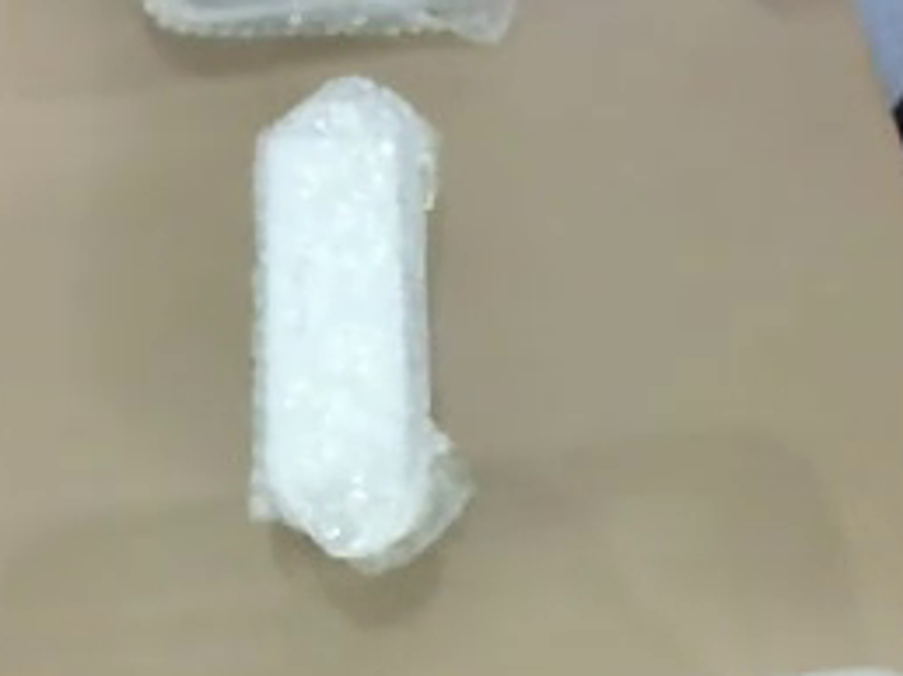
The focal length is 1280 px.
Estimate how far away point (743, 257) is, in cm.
53.0
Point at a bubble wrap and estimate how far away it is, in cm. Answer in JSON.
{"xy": [362, 471], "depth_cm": 41.0}
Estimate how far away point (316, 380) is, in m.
0.42
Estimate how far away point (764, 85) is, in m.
0.56
